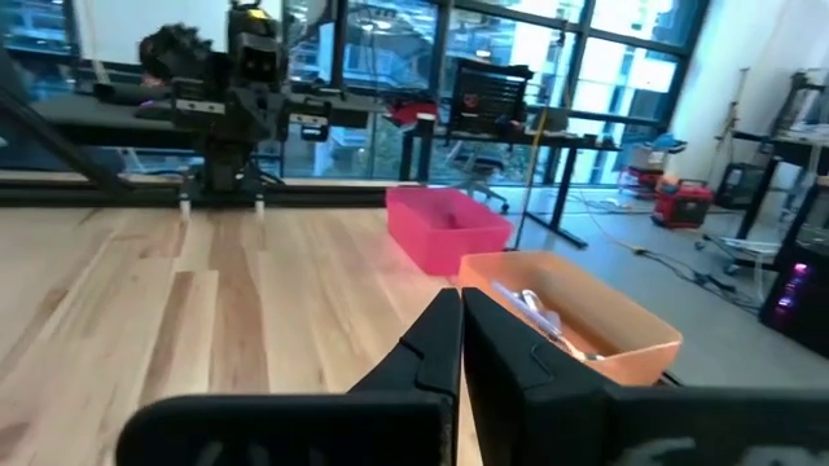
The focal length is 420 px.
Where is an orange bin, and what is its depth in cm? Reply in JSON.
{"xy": [612, 328], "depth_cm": 41.8}
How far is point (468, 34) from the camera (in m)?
3.739
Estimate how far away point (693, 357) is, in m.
2.004
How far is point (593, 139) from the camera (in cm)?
299.6
